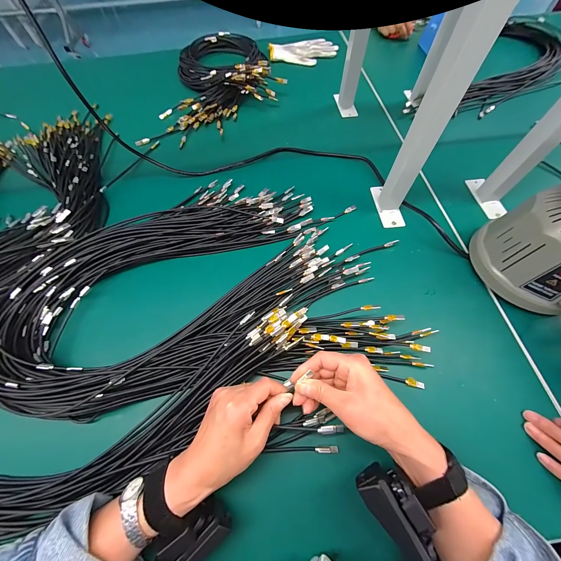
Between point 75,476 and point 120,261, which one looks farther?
point 120,261

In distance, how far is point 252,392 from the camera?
0.239 metres

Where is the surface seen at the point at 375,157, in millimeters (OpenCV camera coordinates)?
(208, -269, 530)

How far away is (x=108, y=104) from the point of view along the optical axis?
667 millimetres

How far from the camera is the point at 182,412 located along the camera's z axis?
0.285 metres

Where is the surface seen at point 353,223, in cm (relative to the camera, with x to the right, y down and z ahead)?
(13.2, -10.2, 43.6)

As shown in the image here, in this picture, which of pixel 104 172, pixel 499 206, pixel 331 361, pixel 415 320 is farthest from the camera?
pixel 104 172

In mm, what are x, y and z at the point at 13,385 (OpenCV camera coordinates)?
(-309, 121, 280)

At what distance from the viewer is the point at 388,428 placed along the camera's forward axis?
21.2 cm

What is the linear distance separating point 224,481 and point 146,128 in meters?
0.807

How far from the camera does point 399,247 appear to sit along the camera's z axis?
410 millimetres

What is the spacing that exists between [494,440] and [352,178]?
45.5 centimetres

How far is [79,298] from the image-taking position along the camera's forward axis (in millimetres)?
374

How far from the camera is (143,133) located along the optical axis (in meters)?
0.647

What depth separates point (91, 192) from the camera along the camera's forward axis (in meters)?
0.483

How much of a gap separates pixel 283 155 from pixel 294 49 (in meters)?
0.497

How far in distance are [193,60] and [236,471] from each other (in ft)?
3.137

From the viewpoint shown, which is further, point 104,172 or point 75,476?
point 104,172

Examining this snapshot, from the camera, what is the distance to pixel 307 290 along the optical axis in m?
0.371

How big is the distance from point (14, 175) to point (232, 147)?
0.500m

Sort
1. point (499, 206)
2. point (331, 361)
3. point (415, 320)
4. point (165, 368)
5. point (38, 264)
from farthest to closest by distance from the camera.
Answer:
1. point (499, 206)
2. point (38, 264)
3. point (415, 320)
4. point (165, 368)
5. point (331, 361)

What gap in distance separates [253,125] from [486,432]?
712mm

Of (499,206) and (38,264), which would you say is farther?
(499,206)
